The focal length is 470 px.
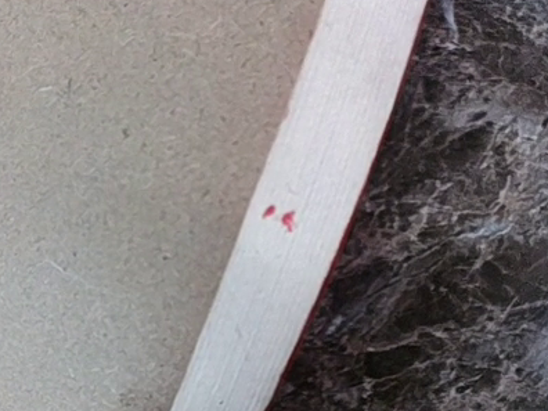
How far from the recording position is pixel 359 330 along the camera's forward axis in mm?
90

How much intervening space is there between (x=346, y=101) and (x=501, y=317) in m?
0.051

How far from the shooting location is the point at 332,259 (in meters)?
0.073

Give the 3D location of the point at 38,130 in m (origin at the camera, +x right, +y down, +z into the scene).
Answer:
(-0.052, -0.018, 0.096)

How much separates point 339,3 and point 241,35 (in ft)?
0.075

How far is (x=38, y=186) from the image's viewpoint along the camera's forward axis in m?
0.096

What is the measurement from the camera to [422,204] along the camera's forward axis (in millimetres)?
87

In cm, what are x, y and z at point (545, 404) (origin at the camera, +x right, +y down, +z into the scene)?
(5.8, 3.9, 8.1)

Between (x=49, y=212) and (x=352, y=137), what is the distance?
6.6 centimetres

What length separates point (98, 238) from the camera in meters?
0.094

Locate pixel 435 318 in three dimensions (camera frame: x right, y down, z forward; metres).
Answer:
(0.032, 0.021, 0.087)

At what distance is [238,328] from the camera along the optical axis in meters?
0.077

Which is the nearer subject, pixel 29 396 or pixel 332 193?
pixel 332 193

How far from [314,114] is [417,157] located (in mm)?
25

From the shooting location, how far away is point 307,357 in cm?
9.2

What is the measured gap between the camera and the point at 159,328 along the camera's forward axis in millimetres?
92

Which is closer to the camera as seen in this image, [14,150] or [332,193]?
[332,193]

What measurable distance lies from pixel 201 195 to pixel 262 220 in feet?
0.065

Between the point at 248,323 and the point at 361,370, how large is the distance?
0.029 meters

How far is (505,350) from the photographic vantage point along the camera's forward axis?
84 mm
